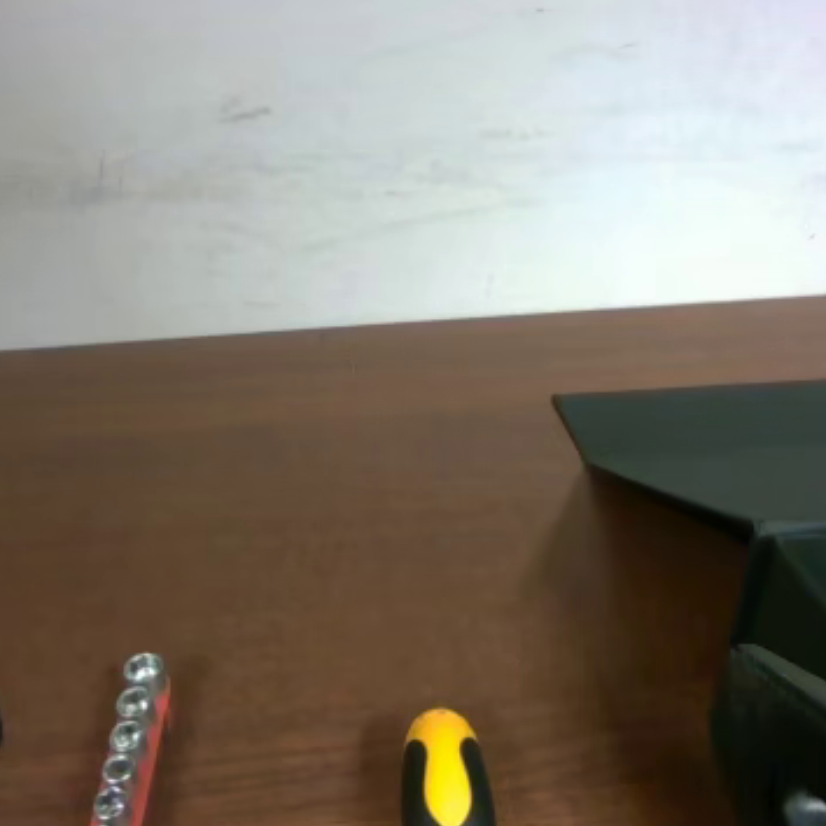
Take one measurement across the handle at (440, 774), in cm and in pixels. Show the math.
True span: about 2.6 cm
Edges: (402, 774), (486, 774)
Span in pixels = 486 - 402 = 84 px
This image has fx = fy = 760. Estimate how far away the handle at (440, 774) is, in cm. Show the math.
Depth = focal length * true span / span in pixels = 760 * 2.6 / 84 = 23.5 cm
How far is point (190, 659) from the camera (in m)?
0.321
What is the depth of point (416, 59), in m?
0.521
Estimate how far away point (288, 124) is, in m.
0.534
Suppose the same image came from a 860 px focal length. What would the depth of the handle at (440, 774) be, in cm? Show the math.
Depth = focal length * true span / span in pixels = 860 * 2.6 / 84 = 26.6 cm
